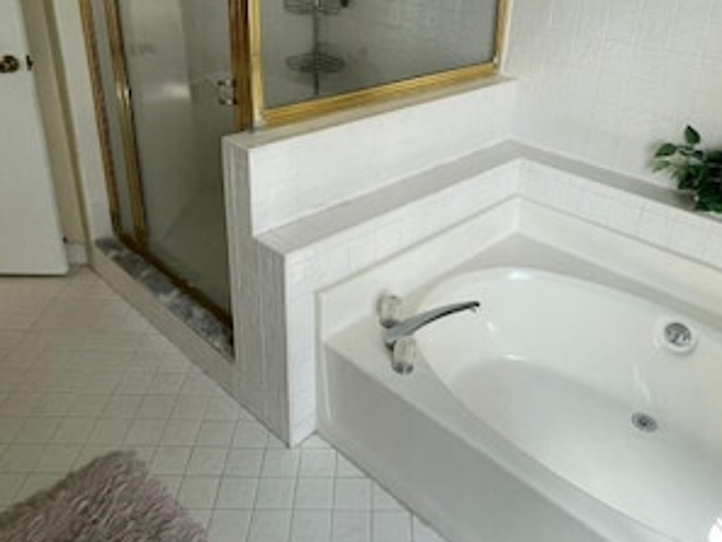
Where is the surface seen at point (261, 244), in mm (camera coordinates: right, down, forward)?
(-248, -81, 1602)

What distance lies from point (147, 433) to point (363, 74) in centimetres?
125

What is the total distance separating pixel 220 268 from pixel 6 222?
3.30ft

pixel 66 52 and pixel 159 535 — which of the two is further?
pixel 66 52

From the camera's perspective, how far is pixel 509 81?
84.0 inches

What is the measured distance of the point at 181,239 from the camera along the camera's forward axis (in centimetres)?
230

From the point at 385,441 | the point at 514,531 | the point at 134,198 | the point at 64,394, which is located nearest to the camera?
the point at 514,531

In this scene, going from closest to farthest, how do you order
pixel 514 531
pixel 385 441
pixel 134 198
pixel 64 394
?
pixel 514 531 → pixel 385 441 → pixel 64 394 → pixel 134 198

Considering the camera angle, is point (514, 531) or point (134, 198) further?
point (134, 198)

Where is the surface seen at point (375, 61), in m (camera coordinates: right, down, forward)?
(0.05, -0.71, 1.99)

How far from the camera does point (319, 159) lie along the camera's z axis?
5.49 ft

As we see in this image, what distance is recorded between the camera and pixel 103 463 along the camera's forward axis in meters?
1.78

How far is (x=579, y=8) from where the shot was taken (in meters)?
1.89

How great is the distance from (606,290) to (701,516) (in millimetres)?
630

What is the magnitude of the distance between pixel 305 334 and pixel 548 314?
31.9 inches

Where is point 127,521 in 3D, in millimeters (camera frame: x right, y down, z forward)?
(-554, 584, 1631)

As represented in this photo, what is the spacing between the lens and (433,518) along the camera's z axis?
1.61m

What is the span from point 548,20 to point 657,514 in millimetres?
1513

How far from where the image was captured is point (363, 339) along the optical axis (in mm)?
1697

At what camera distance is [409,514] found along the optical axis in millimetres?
1657

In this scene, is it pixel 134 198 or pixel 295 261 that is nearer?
pixel 295 261

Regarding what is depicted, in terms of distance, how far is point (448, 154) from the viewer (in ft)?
6.76

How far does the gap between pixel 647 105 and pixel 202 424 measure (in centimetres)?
167
